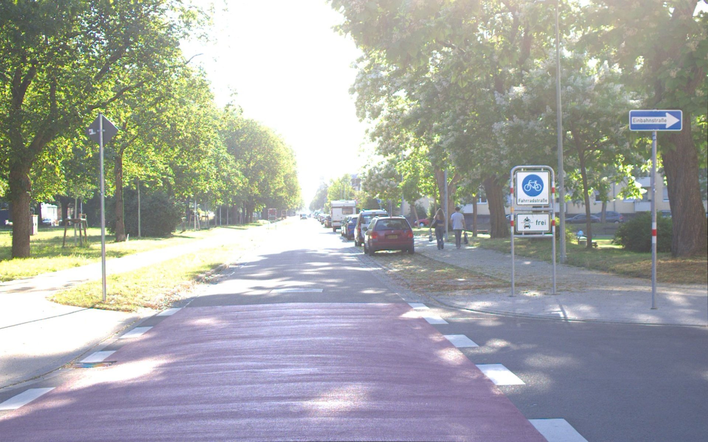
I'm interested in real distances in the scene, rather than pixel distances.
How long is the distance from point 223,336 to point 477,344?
3.57 metres

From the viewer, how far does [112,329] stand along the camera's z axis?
17.3 meters

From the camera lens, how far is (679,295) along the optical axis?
825 inches

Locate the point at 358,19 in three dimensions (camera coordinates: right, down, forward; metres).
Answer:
(0.16, -4.45, 28.70)

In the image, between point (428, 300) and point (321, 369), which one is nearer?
point (321, 369)

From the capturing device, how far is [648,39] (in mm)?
25718

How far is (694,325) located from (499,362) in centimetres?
511

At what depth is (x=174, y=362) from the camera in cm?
1334

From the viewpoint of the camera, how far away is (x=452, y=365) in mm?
11982

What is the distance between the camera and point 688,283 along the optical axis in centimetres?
2390

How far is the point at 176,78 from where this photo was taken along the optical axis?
3449 cm

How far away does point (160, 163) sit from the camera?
216ft

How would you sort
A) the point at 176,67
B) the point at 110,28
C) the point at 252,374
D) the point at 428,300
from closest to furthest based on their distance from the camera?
1. the point at 252,374
2. the point at 428,300
3. the point at 110,28
4. the point at 176,67

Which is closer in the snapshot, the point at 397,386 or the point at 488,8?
the point at 397,386

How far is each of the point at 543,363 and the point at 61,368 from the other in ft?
16.5

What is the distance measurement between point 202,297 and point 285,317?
17.9 feet

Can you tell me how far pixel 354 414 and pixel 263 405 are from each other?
36.3 inches

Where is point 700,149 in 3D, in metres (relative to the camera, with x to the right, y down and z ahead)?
(7.81, -1.50, 28.34)

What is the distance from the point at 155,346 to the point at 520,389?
6.05 m

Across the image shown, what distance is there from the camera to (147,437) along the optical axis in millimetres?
8544

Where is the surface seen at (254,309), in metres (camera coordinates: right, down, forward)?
(-1.56, 1.48, 20.32)

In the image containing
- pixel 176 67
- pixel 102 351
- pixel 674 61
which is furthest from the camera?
pixel 176 67

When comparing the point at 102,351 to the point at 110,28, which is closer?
the point at 102,351
